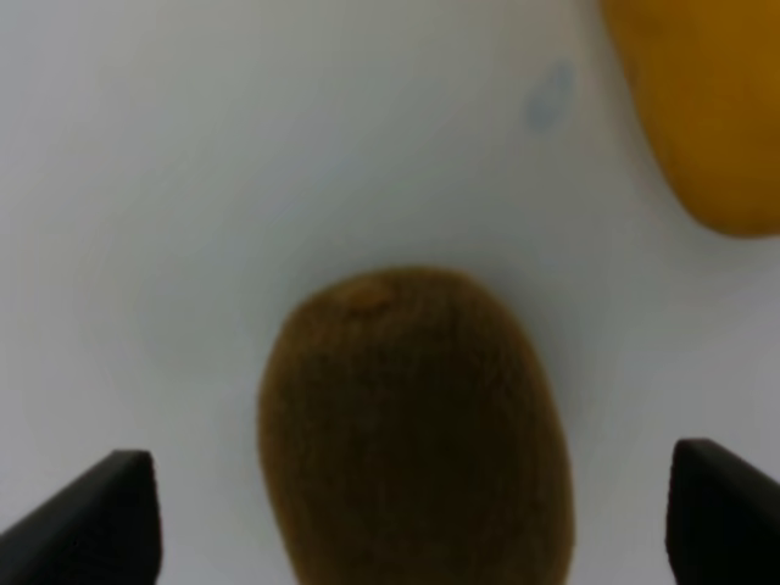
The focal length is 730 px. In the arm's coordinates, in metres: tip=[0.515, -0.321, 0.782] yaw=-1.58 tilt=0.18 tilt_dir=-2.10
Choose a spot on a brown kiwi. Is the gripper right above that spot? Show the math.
Brown kiwi: pixel (427, 362)
Going straight down, the gripper lands at: (389, 381)
Offset right in the picture ~ 0.008 m
Offset up in the picture ~ 0.002 m
Picture right, in the arm's axes = (cos(yaw), sin(yaw)) = (cos(-1.58), sin(-1.58)) = (-0.009, -1.000)
Picture up, in the arm's axes = (-sin(yaw), cos(yaw)) = (1.000, -0.009)
Move = offset right * picture right + offset up * picture up = 0.008 * (-0.009, -1.000) + 0.002 * (1.000, -0.009) = (0.002, -0.008) m
New position = tip + move = (0.515, -0.321) + (0.002, -0.008) = (0.517, -0.329) m
Length of the move = sqrt(0.002**2 + (-0.008)**2) = 0.008 m
Lined up (within 0.02 m)? 0.008 < 0.02, so yes
